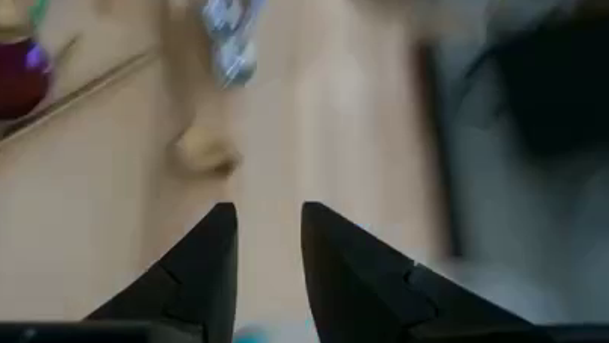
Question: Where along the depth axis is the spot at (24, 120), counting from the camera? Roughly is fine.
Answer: The depth is 23 cm.

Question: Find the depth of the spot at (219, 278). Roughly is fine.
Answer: Around 7 cm.

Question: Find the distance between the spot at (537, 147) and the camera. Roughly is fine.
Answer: It's roughly 238 cm from the lens.

